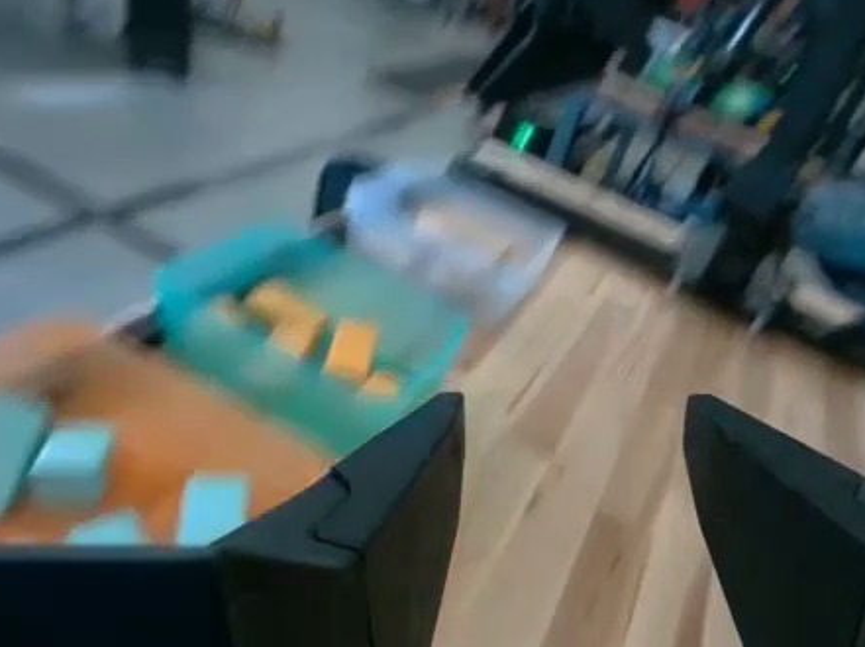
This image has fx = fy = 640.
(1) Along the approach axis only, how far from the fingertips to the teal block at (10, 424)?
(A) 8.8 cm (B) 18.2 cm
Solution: B
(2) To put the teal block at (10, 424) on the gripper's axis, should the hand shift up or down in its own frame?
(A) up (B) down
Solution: B
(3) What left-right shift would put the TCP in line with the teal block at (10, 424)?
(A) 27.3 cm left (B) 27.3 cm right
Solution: A
